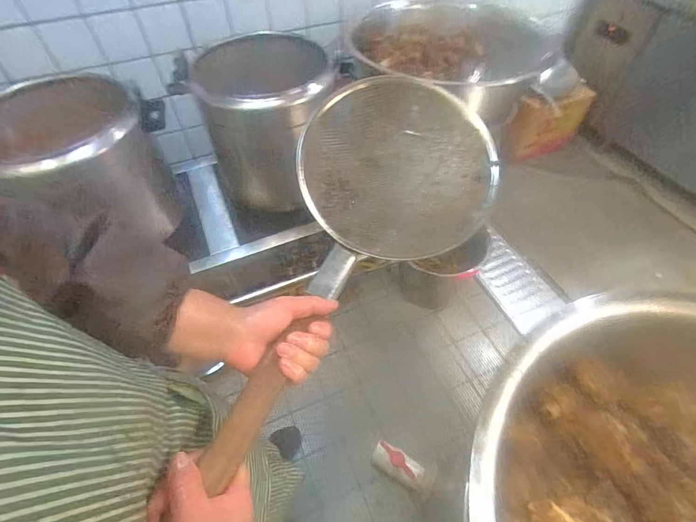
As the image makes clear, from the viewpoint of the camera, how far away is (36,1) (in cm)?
114.0

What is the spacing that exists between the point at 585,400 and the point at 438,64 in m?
1.295

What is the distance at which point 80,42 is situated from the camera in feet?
4.155

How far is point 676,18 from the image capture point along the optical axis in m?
1.665

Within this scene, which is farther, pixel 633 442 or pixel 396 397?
pixel 396 397

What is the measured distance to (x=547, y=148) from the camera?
6.976ft

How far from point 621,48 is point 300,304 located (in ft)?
7.686

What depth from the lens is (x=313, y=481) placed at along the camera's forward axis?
47.16 inches

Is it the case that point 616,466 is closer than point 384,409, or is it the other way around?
point 616,466

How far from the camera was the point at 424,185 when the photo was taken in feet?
1.905

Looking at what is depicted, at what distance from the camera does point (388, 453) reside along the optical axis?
1.132 m

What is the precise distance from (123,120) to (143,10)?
0.525m

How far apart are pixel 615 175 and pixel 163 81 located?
226.7 cm

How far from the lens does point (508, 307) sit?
160.4 centimetres

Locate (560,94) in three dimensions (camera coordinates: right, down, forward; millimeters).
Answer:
(1155, -906, 1983)

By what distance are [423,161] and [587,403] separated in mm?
535

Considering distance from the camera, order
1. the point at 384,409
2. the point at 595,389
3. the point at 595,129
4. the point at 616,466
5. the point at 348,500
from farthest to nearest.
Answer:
the point at 595,129 > the point at 384,409 > the point at 348,500 > the point at 595,389 > the point at 616,466

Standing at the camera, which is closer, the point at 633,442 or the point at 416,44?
the point at 633,442

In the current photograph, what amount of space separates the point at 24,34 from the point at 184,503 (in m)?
1.602

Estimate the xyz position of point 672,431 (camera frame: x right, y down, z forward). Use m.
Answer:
(0.542, 0.285, 0.608)

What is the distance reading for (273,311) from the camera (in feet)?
1.290

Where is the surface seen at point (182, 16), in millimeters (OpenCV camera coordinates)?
(-598, -885, 1315)

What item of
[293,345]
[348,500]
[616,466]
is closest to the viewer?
[293,345]
